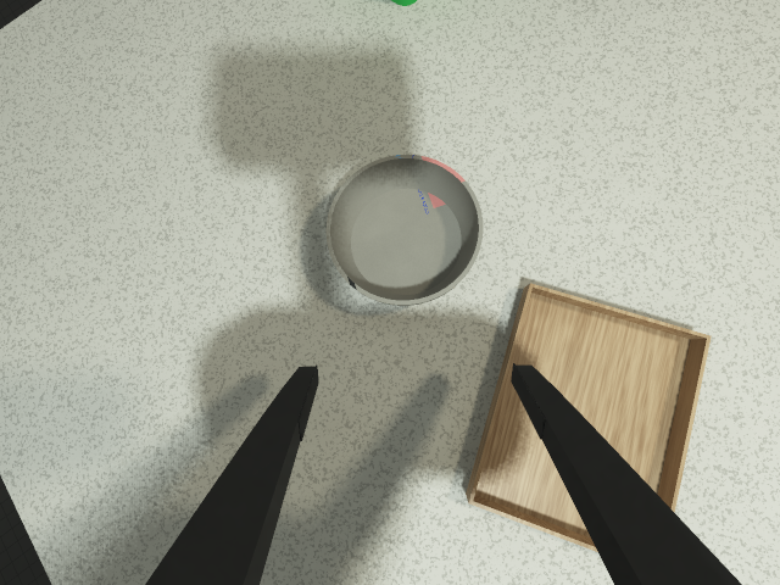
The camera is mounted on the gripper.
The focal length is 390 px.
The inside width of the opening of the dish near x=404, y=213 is 72 millimetres.
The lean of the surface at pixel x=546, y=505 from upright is 90 deg.
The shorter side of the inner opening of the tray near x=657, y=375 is 81 millimetres.
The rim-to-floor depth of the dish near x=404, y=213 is 21 millimetres.
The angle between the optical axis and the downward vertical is 11 deg.
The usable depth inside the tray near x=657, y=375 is 11 millimetres.
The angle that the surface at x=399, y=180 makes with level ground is 64 deg.
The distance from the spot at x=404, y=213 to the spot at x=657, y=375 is 150 millimetres.
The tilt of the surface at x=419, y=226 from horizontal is 0 deg.
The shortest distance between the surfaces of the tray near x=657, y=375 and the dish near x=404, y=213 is 31 millimetres.
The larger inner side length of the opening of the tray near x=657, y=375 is 104 millimetres.
